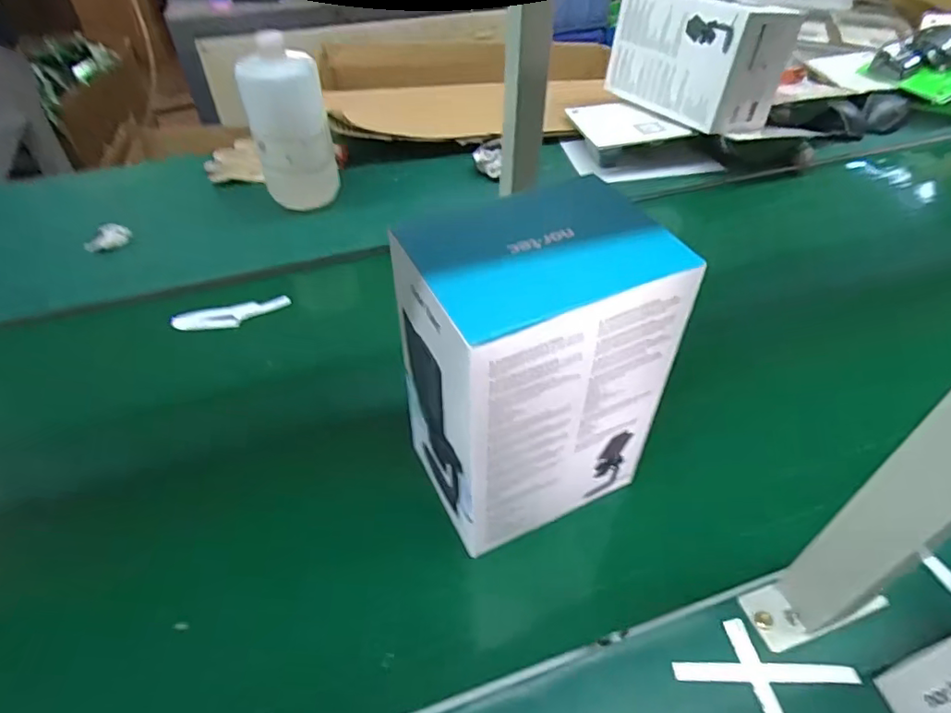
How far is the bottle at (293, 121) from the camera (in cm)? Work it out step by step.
Edges: (265, 31), (314, 210)
Physical size: about 23.4 cm
Size in pixels = sqrt((314 - 265)^2 + (210 - 31)^2) = 186 px
Focal length: about 580 px
Distance = focal length * physical size / size in pixels = 580 * 23.4 / 186 = 73.0 cm
